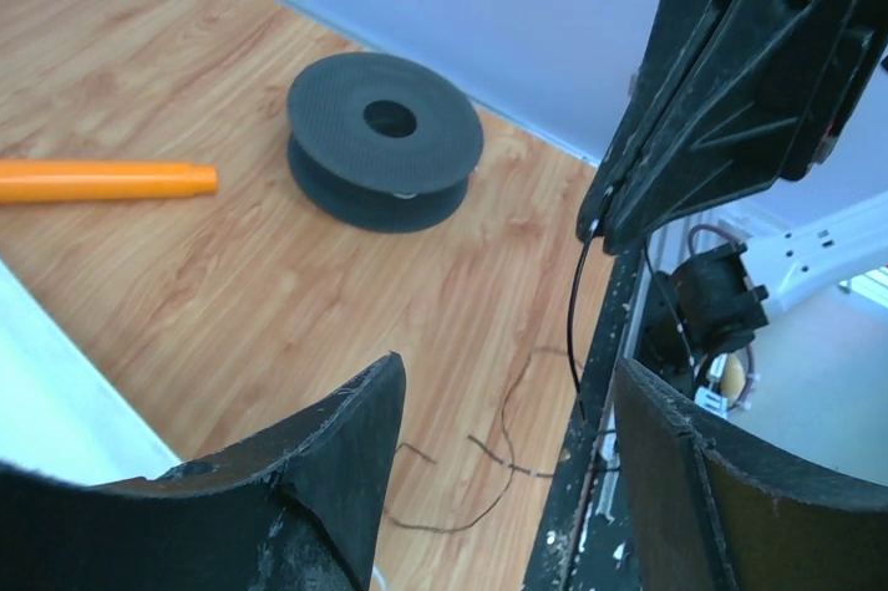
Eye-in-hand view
Q1. you're the gripper. is the dark perforated spool at (387, 137) less than 300mm from your fingertips? (Y/N)
A1. N

